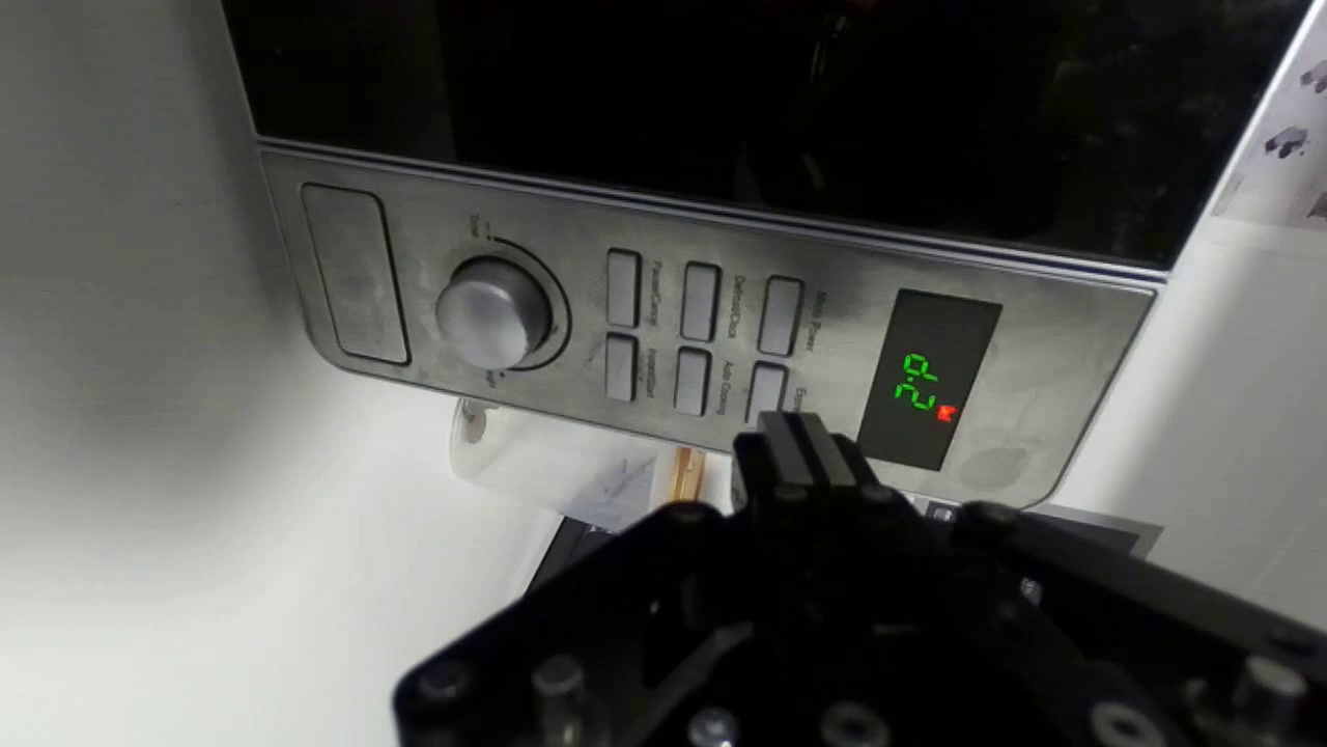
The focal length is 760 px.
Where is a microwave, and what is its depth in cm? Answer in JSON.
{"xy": [666, 216], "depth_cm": 19.0}
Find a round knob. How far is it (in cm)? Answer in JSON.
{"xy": [495, 314], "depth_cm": 21.6}
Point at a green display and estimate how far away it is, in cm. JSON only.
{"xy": [914, 359], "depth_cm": 19.3}
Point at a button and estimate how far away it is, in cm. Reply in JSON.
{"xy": [785, 288], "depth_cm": 19.1}
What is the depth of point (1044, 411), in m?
0.192
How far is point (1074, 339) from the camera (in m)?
0.178
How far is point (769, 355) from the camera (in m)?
0.206
